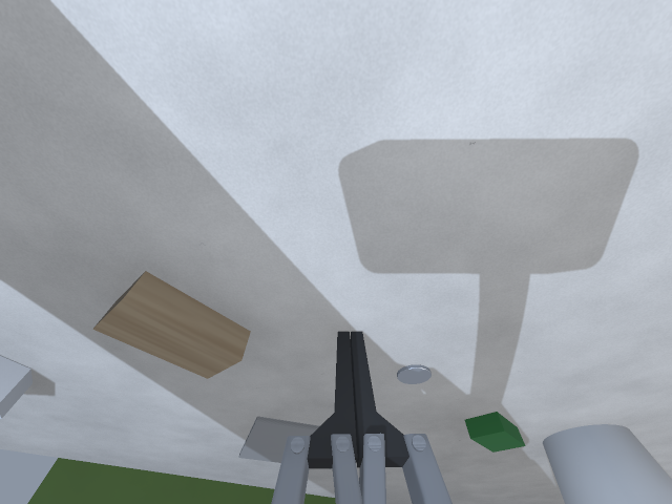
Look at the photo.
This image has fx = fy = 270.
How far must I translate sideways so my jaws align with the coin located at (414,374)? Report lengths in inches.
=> It comes to 1.4 in right.
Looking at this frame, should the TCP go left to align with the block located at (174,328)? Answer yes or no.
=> yes
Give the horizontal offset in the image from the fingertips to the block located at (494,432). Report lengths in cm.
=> That's 9.6 cm right.
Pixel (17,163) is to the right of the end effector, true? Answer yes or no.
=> no
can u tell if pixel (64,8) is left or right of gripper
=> Should be left.
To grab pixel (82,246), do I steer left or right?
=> Left, judging by the image.
